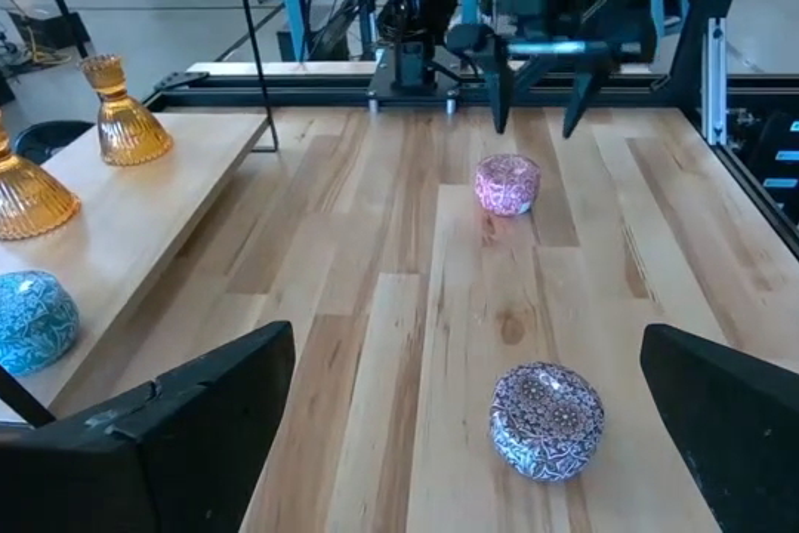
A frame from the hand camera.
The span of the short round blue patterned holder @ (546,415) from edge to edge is 6.1cm.
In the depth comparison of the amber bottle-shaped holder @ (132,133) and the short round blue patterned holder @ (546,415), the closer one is the short round blue patterned holder.
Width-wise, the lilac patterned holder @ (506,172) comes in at 6.1cm.
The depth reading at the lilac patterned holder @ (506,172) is 45.9cm.
